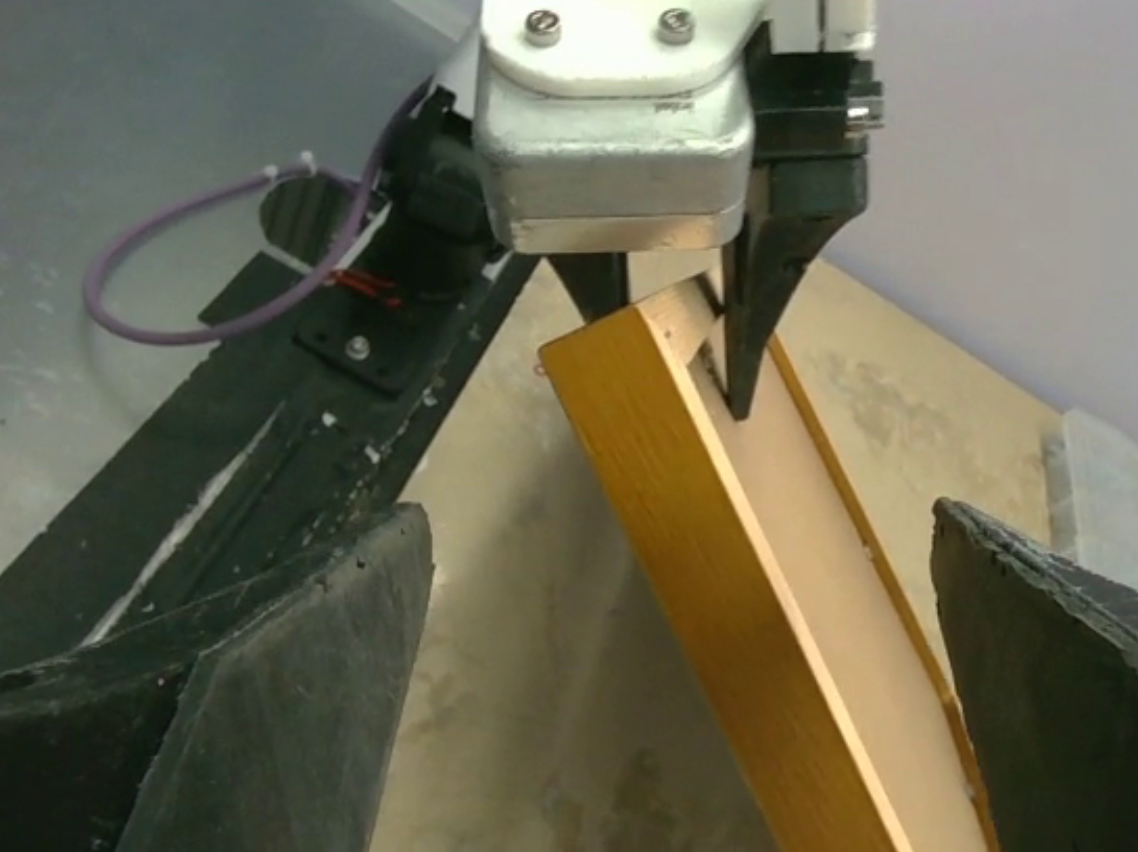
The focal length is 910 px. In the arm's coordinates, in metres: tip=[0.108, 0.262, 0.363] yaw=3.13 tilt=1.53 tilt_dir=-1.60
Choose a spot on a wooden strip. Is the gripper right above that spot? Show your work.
Wooden strip: at (796, 633)
Spot straight below the gripper: (649, 556)
Gap right in the image ≈ 0.027 m
Gap up in the image ≈ -0.010 m
Image right, in the arm's axes = (cos(yaw), sin(yaw)) = (cos(3.13), sin(3.13)) = (-1.000, 0.012)
Image up, in the arm's axes = (-sin(yaw), cos(yaw)) = (-0.012, -1.000)
Move = gap right × image right + gap up × image up = 0.027 × (-1.000, 0.012) + (-0.010) × (-0.012, -1.000) = (-0.027, 0.010) m
Goal = tip + move = (0.108, 0.262) + (-0.027, 0.010) = (0.081, 0.272) m
Length of the move = √((-0.027)² + 0.010²) = 0.029 m
Lined up (within 0.02 m)? 0.029 ≥ 0.02, so no
